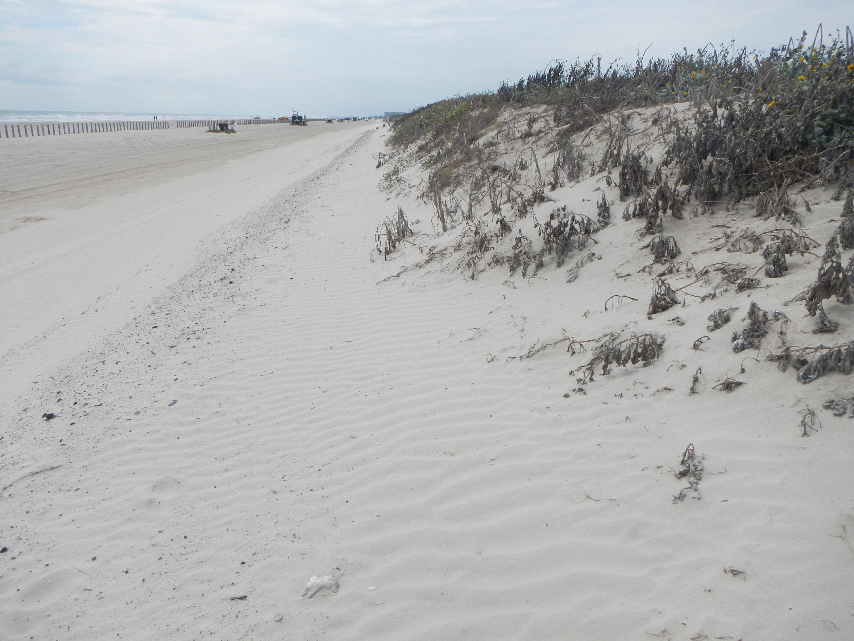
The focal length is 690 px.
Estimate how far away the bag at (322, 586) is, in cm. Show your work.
Opposite edges: (301, 595), (339, 587)
True size: about 13.1 cm
Size in the image = sqrt((339 - 301)^2 + (595 - 587)^2) = 39 px
Distance from the camera = focal length * true size / size in the image = 690 * 13.1 / 39 = 231.8 cm
